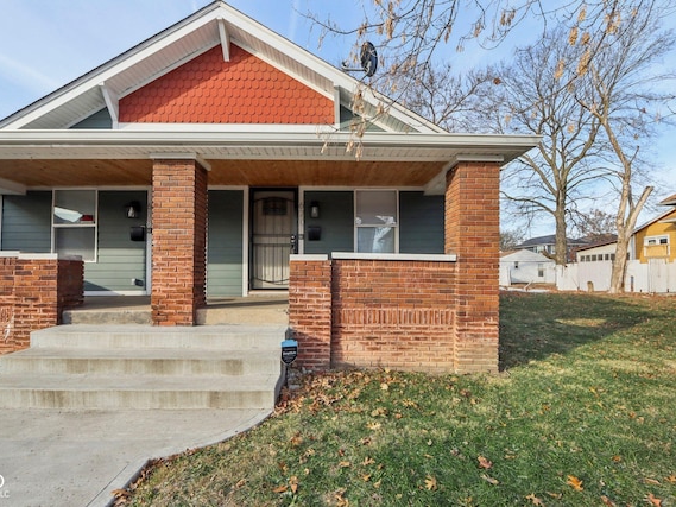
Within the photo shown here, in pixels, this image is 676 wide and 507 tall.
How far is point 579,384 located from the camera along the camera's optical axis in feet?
14.3

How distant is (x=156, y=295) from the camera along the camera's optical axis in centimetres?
472

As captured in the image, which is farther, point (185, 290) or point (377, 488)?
point (185, 290)

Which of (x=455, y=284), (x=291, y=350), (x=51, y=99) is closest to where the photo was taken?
(x=291, y=350)

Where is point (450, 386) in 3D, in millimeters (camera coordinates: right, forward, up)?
(1301, 4221, -1534)

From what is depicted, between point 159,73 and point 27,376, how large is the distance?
203 inches

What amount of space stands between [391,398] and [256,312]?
2195mm

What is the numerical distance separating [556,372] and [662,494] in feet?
8.15

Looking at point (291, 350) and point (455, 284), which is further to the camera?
point (455, 284)

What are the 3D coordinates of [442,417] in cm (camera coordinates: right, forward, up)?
(98, 342, -153)

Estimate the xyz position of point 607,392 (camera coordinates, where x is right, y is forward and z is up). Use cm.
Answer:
(301, 410, -155)

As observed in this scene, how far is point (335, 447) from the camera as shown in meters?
2.85

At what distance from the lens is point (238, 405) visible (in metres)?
3.51

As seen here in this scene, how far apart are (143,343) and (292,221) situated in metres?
3.62

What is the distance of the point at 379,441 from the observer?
2.95m

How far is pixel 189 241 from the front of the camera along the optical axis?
15.5 ft

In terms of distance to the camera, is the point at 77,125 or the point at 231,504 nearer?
the point at 231,504

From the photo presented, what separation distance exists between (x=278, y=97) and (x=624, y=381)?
659 centimetres

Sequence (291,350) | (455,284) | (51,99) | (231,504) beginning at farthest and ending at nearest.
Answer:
(51,99) > (455,284) > (291,350) > (231,504)

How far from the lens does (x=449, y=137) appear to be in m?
4.47

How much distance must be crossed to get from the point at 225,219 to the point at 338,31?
4.46 m

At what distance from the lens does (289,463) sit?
2620 mm

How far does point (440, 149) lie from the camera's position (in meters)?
4.64
